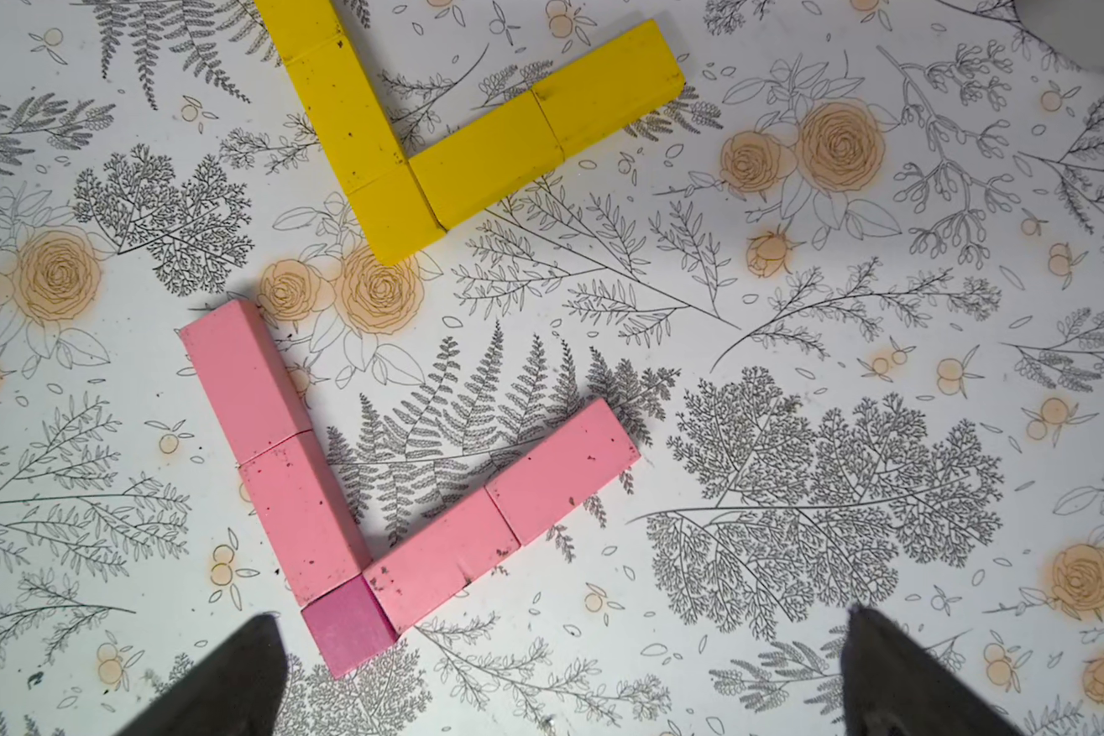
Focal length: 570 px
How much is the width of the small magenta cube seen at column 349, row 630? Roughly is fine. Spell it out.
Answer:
Three centimetres.
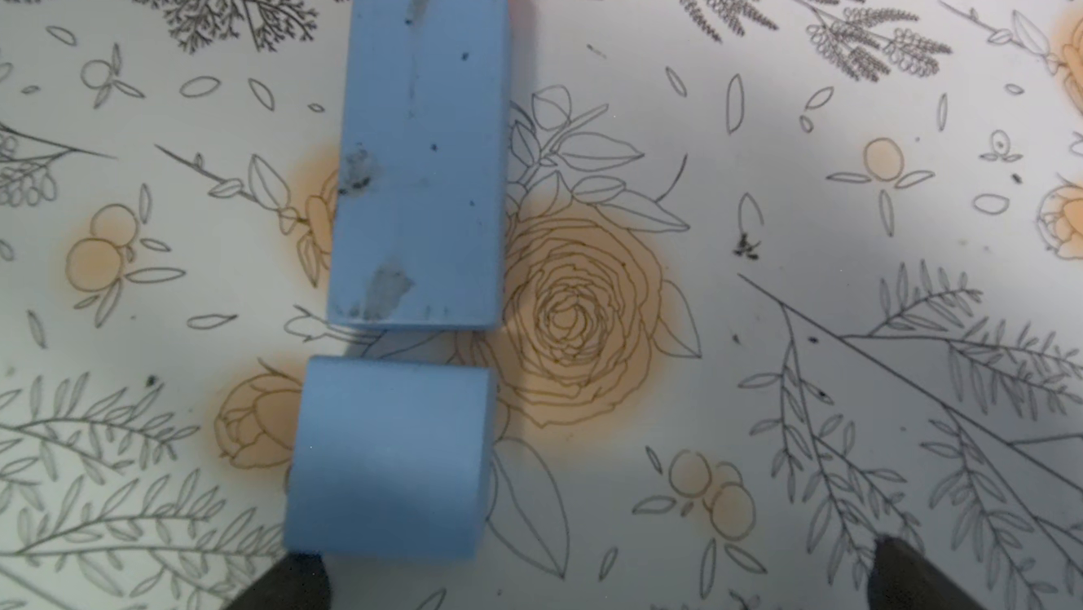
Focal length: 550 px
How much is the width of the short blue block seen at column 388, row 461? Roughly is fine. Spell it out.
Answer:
Three centimetres.
